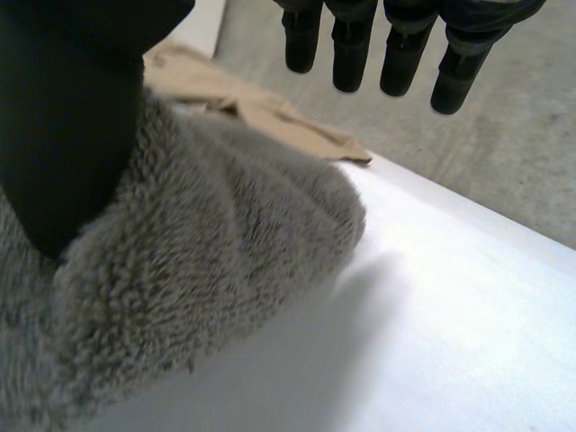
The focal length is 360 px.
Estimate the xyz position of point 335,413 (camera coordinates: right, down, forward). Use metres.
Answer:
(0.018, 0.070, 0.123)

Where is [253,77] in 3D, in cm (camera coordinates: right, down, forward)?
(-7.2, -30.8, 80.6)

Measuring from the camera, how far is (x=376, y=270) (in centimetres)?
22.0

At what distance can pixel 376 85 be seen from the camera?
63.1 cm

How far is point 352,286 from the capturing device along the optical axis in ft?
0.635

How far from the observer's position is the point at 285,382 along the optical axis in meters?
0.127

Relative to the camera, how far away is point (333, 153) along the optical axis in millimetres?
469

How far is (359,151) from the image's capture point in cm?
52.2

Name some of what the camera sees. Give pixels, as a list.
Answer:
- towel (243, 99)

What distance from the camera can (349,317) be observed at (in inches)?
6.71

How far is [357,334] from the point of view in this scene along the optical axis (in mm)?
163
